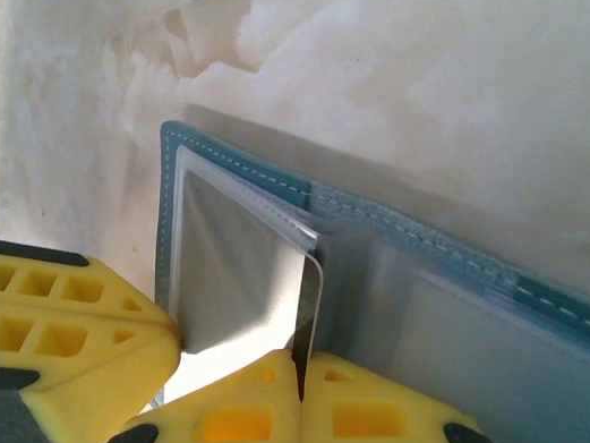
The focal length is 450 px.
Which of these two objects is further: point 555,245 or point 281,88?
point 281,88

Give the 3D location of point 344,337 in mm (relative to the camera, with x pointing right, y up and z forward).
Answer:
(11, -25, 99)

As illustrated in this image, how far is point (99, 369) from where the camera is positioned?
0.11 meters

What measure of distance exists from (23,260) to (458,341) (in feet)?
0.40

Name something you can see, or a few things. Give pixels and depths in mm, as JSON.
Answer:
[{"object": "lifted pocket", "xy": [233, 273], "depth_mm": 120}, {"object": "card holder", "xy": [477, 273], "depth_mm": 77}]

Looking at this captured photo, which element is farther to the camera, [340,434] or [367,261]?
[367,261]

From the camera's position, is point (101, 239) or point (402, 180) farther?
point (101, 239)

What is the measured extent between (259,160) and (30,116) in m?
0.17

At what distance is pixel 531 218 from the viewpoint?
0.234 feet

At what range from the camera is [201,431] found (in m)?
0.07

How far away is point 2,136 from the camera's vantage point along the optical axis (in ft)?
0.85

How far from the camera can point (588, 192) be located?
6.6cm

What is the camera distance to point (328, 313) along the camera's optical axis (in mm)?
97

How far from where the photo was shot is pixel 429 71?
3.15 inches

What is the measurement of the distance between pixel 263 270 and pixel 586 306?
0.07 meters

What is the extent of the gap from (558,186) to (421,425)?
4.2 cm

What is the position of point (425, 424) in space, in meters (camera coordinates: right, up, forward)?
(0.019, -0.029, 0.064)

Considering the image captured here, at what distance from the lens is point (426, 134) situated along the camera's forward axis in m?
0.08
